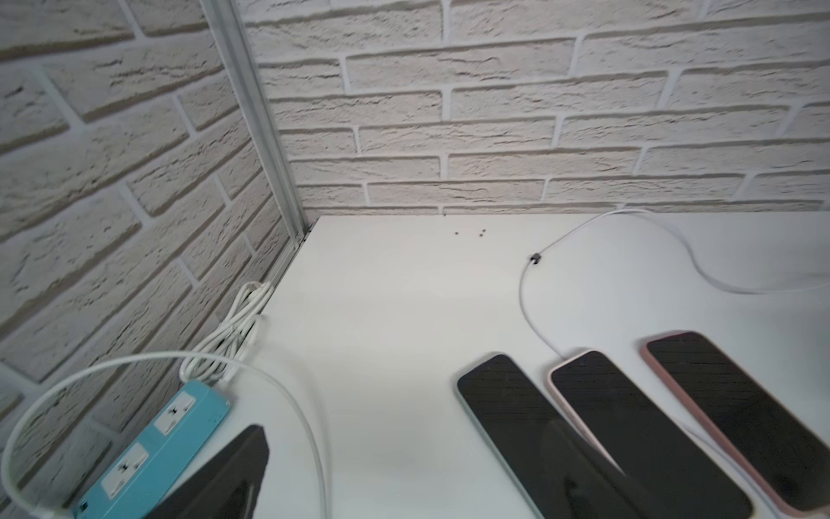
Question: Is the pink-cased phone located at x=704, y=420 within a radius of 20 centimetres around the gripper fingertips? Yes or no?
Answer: no

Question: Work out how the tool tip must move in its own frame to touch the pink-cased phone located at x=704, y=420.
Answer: right: 27.3 centimetres, down: 15.0 centimetres and forward: 11.7 centimetres

